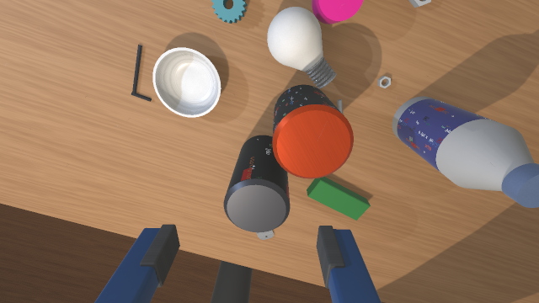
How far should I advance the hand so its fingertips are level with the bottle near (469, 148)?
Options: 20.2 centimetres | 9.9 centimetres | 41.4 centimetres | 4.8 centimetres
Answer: 9.9 centimetres
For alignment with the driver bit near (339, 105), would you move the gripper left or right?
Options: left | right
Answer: right
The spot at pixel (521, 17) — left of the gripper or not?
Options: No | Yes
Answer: No
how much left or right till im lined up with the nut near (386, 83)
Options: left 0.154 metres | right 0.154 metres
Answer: right 0.154 metres
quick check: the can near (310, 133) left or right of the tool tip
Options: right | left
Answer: right
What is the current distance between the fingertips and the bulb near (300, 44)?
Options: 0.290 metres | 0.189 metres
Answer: 0.189 metres
